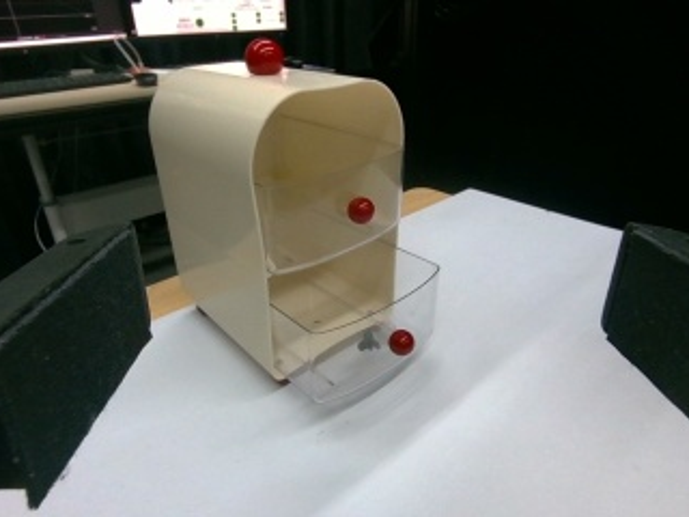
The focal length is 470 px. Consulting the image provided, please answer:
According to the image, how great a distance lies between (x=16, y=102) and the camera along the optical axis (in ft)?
3.771

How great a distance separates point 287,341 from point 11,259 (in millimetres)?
1730

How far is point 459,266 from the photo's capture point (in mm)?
517

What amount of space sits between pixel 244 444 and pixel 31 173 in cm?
178.9

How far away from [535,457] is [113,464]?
10.70 inches

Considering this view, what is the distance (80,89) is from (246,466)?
1.337 m

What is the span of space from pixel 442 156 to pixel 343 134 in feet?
3.554

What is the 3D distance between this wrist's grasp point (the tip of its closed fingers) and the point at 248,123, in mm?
185

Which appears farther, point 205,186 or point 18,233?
point 18,233

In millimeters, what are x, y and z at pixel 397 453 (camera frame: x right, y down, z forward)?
(34, 126, 303)

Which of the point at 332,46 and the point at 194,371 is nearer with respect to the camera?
the point at 194,371

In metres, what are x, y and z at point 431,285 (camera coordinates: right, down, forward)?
(0.062, 0.019, 0.336)

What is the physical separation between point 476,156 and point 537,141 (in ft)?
0.671

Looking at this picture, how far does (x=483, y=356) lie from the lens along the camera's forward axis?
15.10 inches

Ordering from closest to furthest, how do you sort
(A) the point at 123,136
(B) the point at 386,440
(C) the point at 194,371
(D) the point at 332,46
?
1. (B) the point at 386,440
2. (C) the point at 194,371
3. (A) the point at 123,136
4. (D) the point at 332,46

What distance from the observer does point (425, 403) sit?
0.340m

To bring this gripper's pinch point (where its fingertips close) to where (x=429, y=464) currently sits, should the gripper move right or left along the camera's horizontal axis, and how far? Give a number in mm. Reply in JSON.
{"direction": "right", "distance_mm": 45}

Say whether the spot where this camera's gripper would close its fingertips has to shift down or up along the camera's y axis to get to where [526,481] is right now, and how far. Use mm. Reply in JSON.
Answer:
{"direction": "down", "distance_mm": 132}

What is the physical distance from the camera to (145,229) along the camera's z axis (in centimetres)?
219.9

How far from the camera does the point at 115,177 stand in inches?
77.19

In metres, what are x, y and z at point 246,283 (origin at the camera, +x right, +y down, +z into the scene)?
(-0.067, 0.017, 0.319)

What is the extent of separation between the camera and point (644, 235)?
0.269ft

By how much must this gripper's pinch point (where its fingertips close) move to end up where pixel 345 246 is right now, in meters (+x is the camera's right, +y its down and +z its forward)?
(-0.008, -0.010, 0.209)

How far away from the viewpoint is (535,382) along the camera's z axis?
35.4 cm

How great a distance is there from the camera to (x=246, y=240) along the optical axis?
0.297 metres

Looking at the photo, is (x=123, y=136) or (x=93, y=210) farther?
(x=123, y=136)

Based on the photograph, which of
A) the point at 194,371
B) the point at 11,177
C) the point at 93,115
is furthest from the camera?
the point at 11,177
